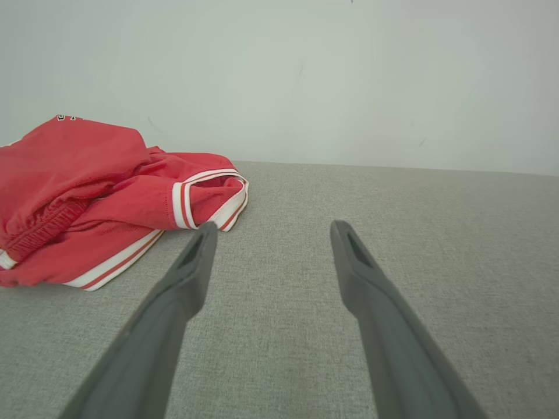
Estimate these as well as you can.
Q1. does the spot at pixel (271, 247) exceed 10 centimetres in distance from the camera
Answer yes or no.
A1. yes

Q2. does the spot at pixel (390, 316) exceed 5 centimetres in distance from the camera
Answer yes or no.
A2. yes

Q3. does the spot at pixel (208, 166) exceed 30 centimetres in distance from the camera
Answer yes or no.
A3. yes

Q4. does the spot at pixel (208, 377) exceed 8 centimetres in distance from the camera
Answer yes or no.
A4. yes

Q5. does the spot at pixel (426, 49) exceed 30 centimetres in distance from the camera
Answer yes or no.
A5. yes

